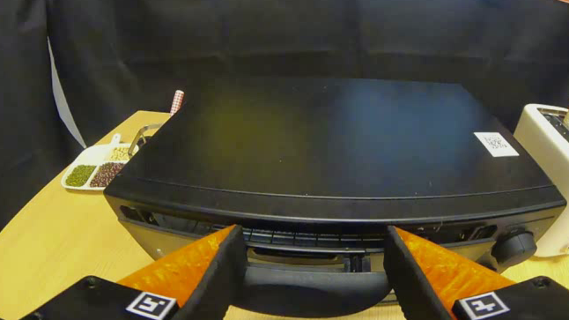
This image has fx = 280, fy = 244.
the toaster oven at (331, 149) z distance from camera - 198 mm.
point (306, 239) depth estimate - 155 mm.
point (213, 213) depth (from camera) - 156 mm.
